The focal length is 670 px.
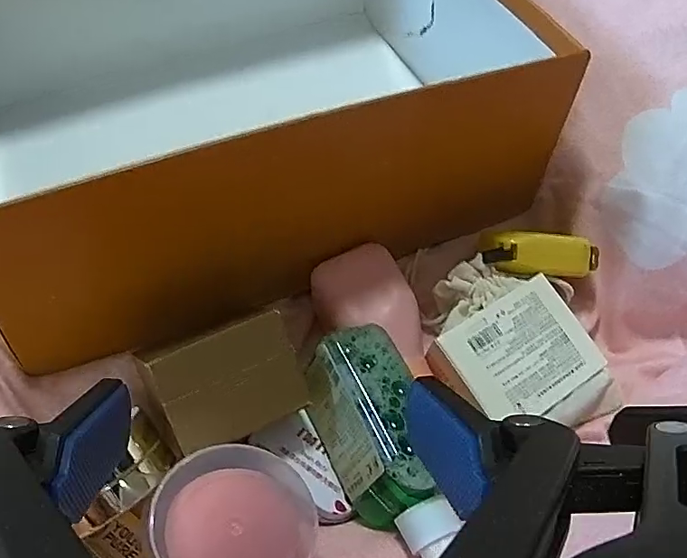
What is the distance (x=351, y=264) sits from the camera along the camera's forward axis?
0.325m

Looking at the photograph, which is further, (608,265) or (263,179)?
(608,265)

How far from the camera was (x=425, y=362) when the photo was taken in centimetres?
31.6

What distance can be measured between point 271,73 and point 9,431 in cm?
39.1

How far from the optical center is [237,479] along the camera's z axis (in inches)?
9.76

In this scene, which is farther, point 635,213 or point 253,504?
point 635,213

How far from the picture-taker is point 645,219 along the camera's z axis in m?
0.328

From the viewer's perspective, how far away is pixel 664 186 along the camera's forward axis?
322 mm

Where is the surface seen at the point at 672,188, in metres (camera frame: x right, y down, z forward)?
(0.172, -0.044, 0.320)

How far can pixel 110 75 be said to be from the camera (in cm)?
43.3

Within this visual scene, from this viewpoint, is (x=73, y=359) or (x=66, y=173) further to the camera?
(x=66, y=173)

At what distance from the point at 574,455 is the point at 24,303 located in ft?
0.757

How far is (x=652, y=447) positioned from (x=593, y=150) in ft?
0.929

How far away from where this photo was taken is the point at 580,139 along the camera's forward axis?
1.147 feet

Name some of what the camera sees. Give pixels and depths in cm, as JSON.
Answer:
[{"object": "gold box", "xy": [222, 382], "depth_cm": 26.4}, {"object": "yellow cutter", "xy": [539, 252], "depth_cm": 33.0}, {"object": "empty orange box", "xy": [264, 252], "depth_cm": 30.2}, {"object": "green bottle", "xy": [368, 423], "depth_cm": 26.1}, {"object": "pink jar", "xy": [233, 523], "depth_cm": 23.6}]

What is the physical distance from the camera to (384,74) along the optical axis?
45.8 centimetres

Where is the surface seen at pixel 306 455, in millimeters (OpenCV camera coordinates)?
(-15, 77, 288)

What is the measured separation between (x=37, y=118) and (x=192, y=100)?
106 millimetres
